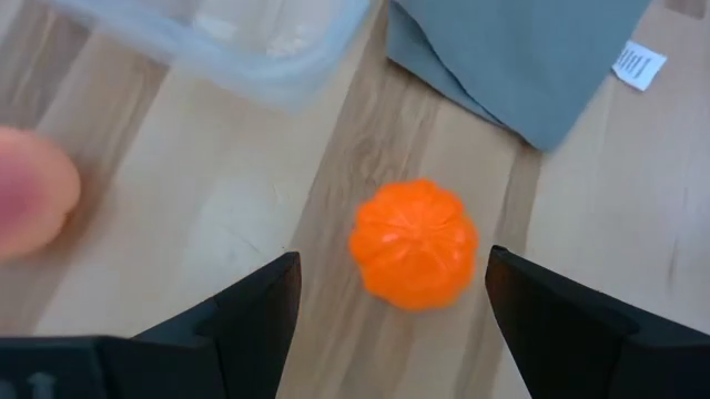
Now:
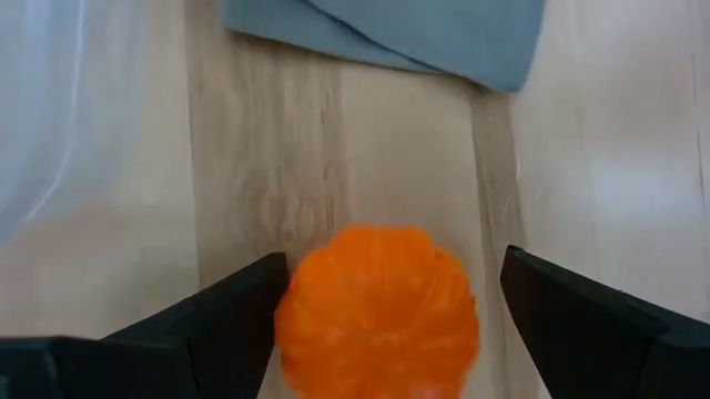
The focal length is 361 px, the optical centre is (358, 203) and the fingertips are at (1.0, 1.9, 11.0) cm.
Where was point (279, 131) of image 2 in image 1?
[392, 122]
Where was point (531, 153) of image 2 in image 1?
[547, 198]
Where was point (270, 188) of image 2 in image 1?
[373, 152]
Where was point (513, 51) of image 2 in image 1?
[553, 127]
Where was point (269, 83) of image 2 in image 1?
[397, 95]
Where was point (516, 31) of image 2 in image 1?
[560, 116]
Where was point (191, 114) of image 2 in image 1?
[347, 95]
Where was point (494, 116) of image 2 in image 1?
[529, 164]
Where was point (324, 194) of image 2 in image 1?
[403, 168]
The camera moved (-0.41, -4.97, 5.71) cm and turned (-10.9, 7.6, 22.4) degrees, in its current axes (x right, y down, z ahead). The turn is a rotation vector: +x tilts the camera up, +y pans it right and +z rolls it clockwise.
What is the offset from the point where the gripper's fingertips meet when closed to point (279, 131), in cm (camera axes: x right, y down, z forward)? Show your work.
Same point in image 1: (392, 122)
Lens distortion: small
With the camera's turn undone = (392, 122) rotated by (10.9, -7.6, -22.4) degrees = (296, 49)
Disparity in y = 49 - 131 = -82 px
Pixels from centre = 49 - 203 = -154 px
Depth = (focal length · move down - pixels from centre · move ahead) / disparity = (361 · (-4.97) - (-154) · 5.71) / (-82) = (-1794.17 - (-879.34)) / (-82) = -914.83 / (-82) = 11.2 cm
Right of the camera = (x - centre x) · depth / focal length = (279 - 358) · 11.2 / 361 = -2.5 cm
Down from the camera = (y - centre y) · depth / focal length = (131 - 203) · 11.2 / 361 = -2.2 cm
From the fingertips = (right, down, depth) - fingertips = (-2.5, -2.2, 11.2) - (1.0, 1.9, 11.0) = (-3.5, -4.1, 0.2) cm
Between the fingers? no
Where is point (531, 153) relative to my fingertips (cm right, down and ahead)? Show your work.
Same point in image 1: (547, 198)
Lens distortion: small
With the camera's turn undone = (547, 198) rotated by (10.9, -7.6, -22.4) degrees = (468, 70)
Disparity in y = 70 - 153 = -83 px
Pixels from centre = 70 - 203 = -133 px
Depth = (focal length · move down - pixels from centre · move ahead) / disparity = (361 · (-4.97) - (-133) · 5.71) / (-83) = (-1794.17 - (-759.43)) / (-83) = -1034.74 / (-83) = 12.5 cm
Right of the camera = (x - centre x) · depth / focal length = (531 - 358) · 12.5 / 361 = 6.0 cm
Down from the camera = (y - centre y) · depth / focal length = (153 - 203) · 12.5 / 361 = -1.7 cm
From the fingertips = (right, down, depth) - fingertips = (6.0, -1.7, 12.5) - (1.0, 1.9, 11.0) = (5.0, -3.6, 1.5) cm
Between the fingers? no
